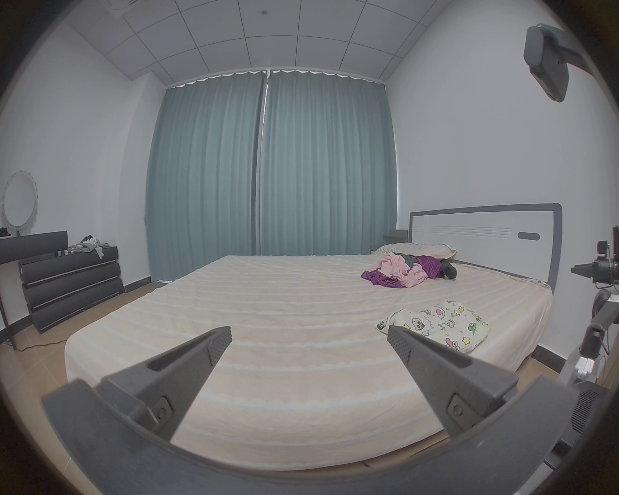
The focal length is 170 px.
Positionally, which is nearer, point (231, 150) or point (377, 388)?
point (377, 388)

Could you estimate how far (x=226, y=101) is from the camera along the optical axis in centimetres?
158.1

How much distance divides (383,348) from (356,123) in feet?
7.843

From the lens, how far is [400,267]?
0.792 m

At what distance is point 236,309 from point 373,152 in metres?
2.240

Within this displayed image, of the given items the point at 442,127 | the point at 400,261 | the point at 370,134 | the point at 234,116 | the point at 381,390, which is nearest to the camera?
the point at 381,390

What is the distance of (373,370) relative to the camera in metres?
0.263

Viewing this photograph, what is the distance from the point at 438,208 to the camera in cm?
130.4

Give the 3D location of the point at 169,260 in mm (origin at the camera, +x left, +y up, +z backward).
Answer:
(1811, -172, -1782)

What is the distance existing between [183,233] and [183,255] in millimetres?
286

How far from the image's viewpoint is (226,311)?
494mm

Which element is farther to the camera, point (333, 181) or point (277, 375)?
point (333, 181)

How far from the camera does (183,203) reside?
1713mm

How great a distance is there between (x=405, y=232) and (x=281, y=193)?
1519mm

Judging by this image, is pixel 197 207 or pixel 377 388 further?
pixel 197 207

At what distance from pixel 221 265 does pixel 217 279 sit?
1.182ft

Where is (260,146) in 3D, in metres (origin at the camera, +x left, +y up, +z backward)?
(0.551, 1.171, -1.718)

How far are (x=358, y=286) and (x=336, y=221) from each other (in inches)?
50.71

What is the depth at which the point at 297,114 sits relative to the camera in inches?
67.73

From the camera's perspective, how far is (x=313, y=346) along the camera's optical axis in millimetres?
348

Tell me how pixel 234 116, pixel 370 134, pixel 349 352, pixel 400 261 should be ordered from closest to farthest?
pixel 349 352, pixel 400 261, pixel 234 116, pixel 370 134

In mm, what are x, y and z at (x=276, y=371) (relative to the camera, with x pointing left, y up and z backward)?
(60, -233, -268)

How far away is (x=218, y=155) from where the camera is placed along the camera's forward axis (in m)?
1.686
